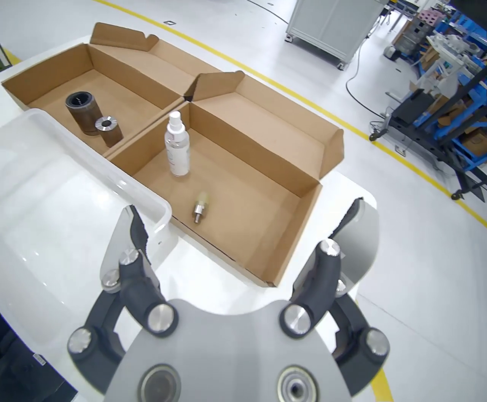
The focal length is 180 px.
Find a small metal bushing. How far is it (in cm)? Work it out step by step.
Location: (108, 131)
Endpoints: (101, 135), (118, 124)
Apparent size = √((118 - 101)² + (135 - 124)²) = 20 px
Real size ≈ 3.8 cm
Depth = focal length · real size / apparent size = 180 · 3.8 / 20 = 34.2 cm
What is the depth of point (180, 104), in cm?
37.5
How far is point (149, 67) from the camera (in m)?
0.437
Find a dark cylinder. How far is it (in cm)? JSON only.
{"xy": [82, 114], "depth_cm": 32.3}
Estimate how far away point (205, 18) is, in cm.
208.6
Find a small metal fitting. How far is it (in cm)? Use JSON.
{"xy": [199, 206], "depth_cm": 32.6}
